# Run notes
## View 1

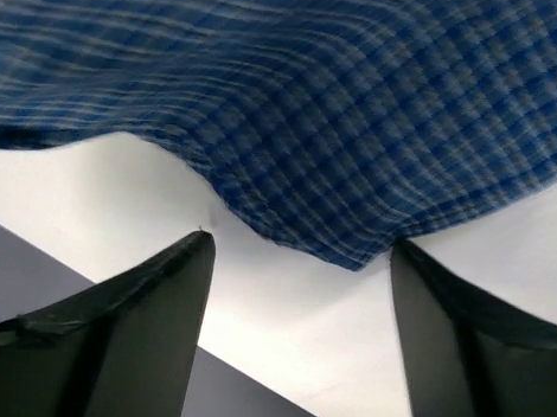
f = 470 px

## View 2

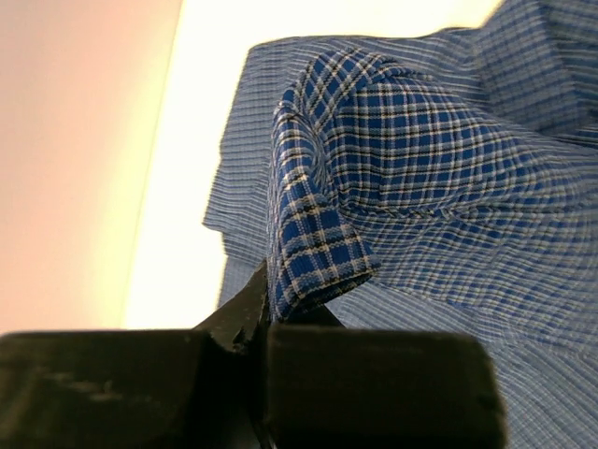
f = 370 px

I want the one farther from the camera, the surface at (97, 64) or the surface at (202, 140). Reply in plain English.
Of the pair the surface at (97, 64) and the surface at (202, 140), the one farther out is the surface at (202, 140).
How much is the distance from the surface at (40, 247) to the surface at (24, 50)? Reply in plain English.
The actual distance between the surface at (40, 247) and the surface at (24, 50) is close to 22.4 cm.
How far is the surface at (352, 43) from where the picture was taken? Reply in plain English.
In camera coordinates, the surface at (352, 43) has a depth of 32.6 cm.
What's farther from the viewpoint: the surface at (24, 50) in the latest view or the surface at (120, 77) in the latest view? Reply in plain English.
For the surface at (24, 50) in the latest view versus the surface at (120, 77) in the latest view, the deeper object is the surface at (120, 77) in the latest view.
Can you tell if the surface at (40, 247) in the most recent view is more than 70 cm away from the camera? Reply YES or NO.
NO
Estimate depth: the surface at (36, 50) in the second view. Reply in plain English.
From where the picture was taken, the surface at (36, 50) in the second view is about 33.7 cm away.
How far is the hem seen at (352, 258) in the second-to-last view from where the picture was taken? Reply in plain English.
Looking through the camera, the hem seen at (352, 258) in the second-to-last view is about 14.3 cm away.
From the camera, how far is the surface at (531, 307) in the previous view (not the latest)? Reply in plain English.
The distance from the camera to the surface at (531, 307) in the previous view (not the latest) is 14.8 cm.
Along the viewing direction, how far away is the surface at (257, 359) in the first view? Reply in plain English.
The range from the camera to the surface at (257, 359) in the first view is 19.9 cm.
